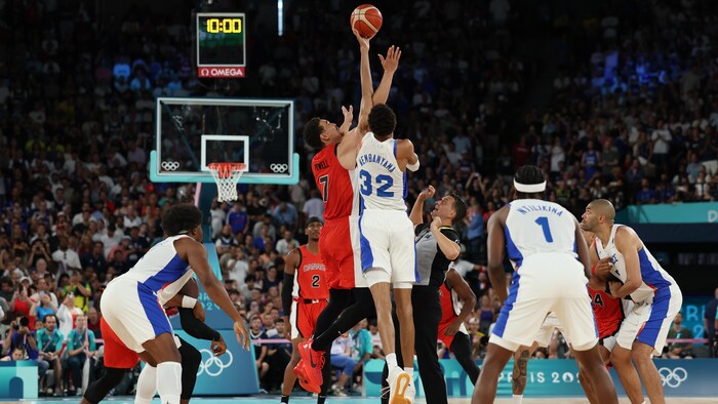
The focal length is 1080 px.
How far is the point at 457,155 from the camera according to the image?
2314 cm

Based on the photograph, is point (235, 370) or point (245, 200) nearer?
point (235, 370)

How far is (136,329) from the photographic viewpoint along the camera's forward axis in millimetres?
8094

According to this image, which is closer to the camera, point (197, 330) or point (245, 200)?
point (197, 330)

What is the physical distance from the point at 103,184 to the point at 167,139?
6.75 metres

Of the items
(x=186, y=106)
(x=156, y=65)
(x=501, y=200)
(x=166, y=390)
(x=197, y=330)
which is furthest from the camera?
(x=156, y=65)

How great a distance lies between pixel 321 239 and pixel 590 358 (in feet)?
9.48

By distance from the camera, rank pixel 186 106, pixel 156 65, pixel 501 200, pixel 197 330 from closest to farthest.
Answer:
pixel 197 330 → pixel 186 106 → pixel 501 200 → pixel 156 65

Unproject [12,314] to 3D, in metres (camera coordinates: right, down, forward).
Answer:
(-5.28, 1.71, 16.48)

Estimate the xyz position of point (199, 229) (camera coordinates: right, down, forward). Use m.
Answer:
(-1.31, 0.22, 8.89)

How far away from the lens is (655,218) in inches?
787

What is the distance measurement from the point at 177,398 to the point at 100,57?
716 inches

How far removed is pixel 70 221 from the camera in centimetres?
2016

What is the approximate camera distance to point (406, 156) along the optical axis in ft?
29.2

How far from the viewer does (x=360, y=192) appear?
916 cm

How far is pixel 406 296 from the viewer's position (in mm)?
8852

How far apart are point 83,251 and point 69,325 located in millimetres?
2920

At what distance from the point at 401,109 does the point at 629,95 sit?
5077 millimetres

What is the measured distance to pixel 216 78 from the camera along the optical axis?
14.5 meters

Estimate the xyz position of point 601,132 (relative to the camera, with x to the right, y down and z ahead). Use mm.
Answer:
(5061, -1445, 22531)

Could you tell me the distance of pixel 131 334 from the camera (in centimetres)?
813

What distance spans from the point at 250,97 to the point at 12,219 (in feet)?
23.6
